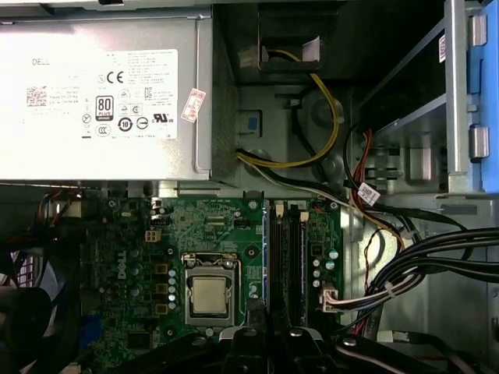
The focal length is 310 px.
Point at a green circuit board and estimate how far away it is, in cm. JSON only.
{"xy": [174, 265], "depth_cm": 28.3}
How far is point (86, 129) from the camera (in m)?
0.15
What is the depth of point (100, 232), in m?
0.29
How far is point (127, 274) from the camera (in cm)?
28.6
